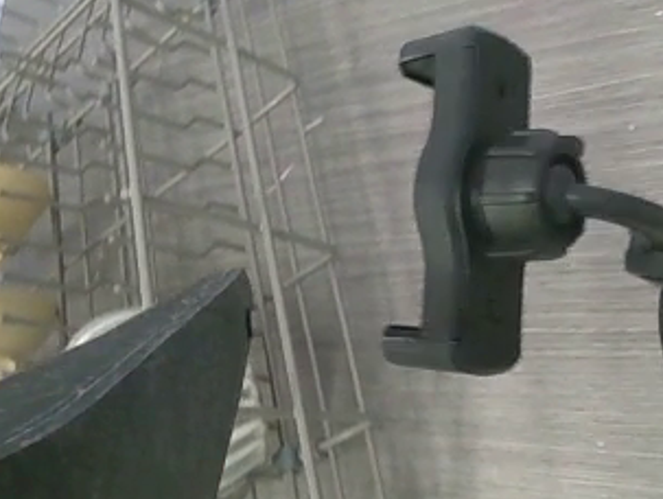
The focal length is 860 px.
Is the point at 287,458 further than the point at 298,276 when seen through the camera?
No

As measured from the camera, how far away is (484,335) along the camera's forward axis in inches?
7.42

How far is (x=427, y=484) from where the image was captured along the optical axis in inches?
16.80

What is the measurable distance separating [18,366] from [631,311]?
394mm

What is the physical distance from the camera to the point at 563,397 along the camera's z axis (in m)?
0.38

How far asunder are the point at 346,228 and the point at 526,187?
32.2cm

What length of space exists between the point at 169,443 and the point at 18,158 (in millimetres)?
664

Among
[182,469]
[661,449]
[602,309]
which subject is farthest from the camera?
[602,309]

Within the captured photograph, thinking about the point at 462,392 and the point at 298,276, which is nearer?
the point at 462,392

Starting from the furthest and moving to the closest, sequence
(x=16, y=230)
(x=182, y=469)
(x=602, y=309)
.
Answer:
(x=16, y=230), (x=602, y=309), (x=182, y=469)

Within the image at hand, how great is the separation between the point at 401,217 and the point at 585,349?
0.13m

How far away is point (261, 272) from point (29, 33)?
1.366 ft

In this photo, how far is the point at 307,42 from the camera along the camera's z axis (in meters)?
0.56

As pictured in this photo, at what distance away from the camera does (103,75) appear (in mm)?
696

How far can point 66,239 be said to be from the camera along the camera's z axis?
674 millimetres

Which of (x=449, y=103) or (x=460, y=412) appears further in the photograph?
(x=460, y=412)

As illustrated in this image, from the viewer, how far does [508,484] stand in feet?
1.30

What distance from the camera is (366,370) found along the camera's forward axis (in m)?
0.47

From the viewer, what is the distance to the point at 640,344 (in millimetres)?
363

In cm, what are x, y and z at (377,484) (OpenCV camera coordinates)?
(2.5, 11.9, 44.5)

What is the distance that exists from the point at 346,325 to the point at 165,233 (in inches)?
7.11

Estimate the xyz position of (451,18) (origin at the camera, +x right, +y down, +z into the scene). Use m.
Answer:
(0.068, -0.131, 0.474)

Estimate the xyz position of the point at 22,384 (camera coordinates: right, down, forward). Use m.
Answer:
(-0.033, 0.015, 0.101)
